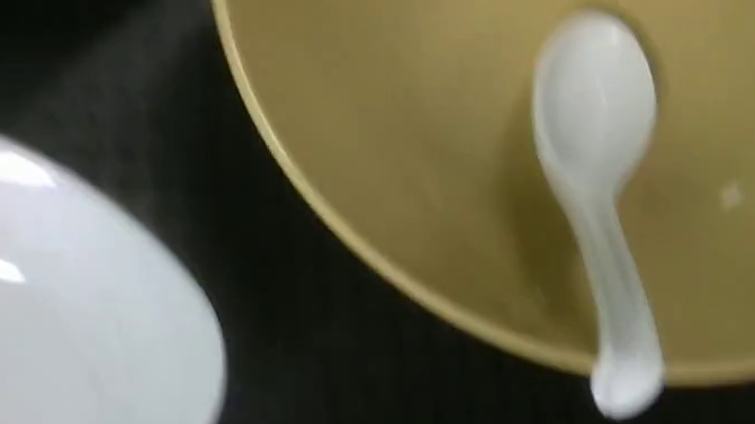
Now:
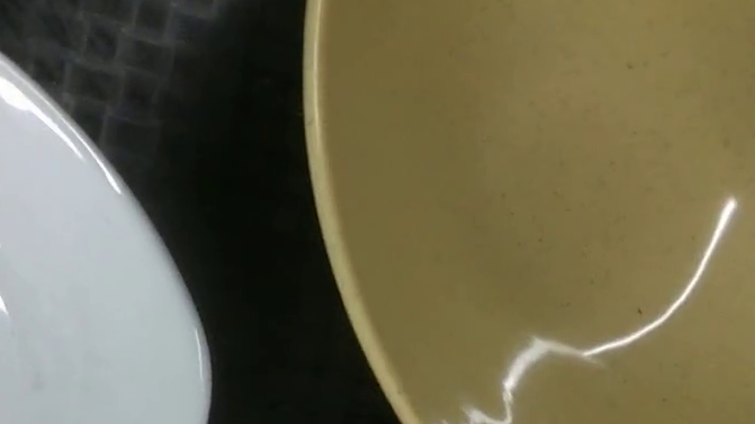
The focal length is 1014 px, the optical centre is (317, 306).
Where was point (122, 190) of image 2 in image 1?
[118, 216]
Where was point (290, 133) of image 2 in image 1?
[252, 152]
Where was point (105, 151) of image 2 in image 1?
[108, 201]
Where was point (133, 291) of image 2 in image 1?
[145, 290]
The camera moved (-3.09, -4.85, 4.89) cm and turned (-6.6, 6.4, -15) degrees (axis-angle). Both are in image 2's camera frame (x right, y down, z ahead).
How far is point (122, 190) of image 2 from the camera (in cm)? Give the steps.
In image 1: (118, 216)
Lens distortion: small
Corrected for the turn = (118, 216) rotated by (6.6, -6.4, 15) degrees = (41, 27)
Shift in y = 27 - 190 = -163 px
Pixels from centre = 27 - 306 = -279 px
Depth = (focal length * move down - pixels from centre * move ahead) / shift = (1014 * (-4.85) - (-279) * 4.89) / (-163) = (-4917.9 - (-1364.31)) / (-163) = -3553.59 / (-163) = 21.8 cm
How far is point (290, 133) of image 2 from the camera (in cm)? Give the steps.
In image 1: (252, 152)
Lens distortion: small
Corrected for the turn = (252, 152) rotated by (6.6, -6.4, 15) degrees = (195, 1)
Shift in y = 1 - 133 = -132 px
Pixels from centre = 1 - 306 = -305 px
Depth = (focal length * move down - pixels from centre * move ahead) / shift = (1014 * (-4.85) - (-305) * 4.89) / (-132) = (-4917.9 - (-1491.45)) / (-132) = -3426.45 / (-132) = 26.0 cm
